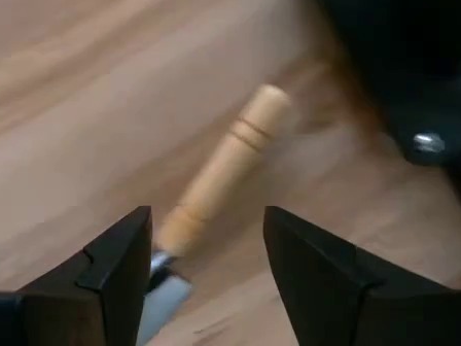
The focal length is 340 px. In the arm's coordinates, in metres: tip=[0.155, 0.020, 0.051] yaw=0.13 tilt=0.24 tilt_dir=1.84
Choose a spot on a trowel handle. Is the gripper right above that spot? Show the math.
Trowel handle: pixel (236, 157)
Where the gripper would land: (209, 186)
Offset right in the picture ≈ 0.012 m
Offset up in the picture ≈ 0.015 m
Picture right, in the arm's axes = (cos(yaw), sin(yaw)) = (cos(0.13), sin(0.13)) = (0.992, 0.130)
Picture up, in the arm's axes = (-sin(yaw), cos(yaw)) = (-0.130, 0.992)
Move = offset right · picture right + offset up · picture up = 0.012 · (0.992, 0.130) + 0.015 · (-0.130, 0.992) = (0.010, 0.016) m
New position = tip + move = (0.155, 0.020) + (0.010, 0.016) = (0.165, 0.036) m
Distance to move = √(0.010² + 0.016²) = 0.019 m
Lined up (within 0.02 m)? 0.019 < 0.02, so yes
